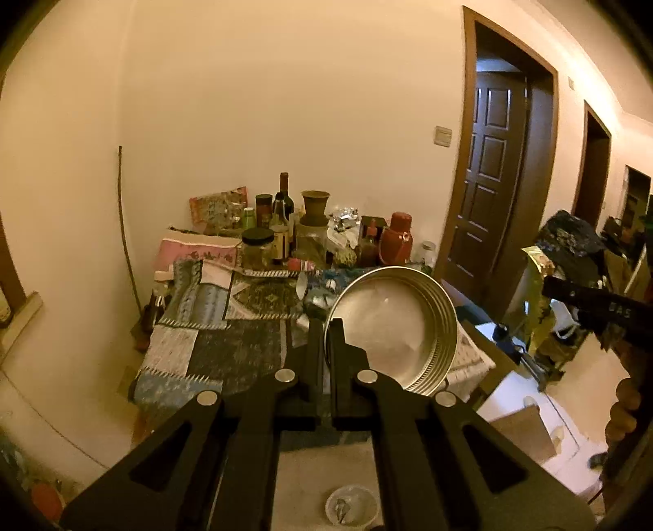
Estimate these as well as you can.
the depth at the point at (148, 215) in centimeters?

around 86.8 centimetres

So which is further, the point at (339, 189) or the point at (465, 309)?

the point at (465, 309)

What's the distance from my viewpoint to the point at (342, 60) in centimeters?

around 72.2 centimetres

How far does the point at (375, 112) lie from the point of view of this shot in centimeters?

around 84.7 centimetres

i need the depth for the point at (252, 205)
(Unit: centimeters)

around 94.1 centimetres

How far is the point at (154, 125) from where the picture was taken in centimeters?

around 70.5 centimetres

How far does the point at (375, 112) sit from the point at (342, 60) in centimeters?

around 25.5 centimetres

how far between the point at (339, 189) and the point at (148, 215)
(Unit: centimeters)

around 83.3 centimetres

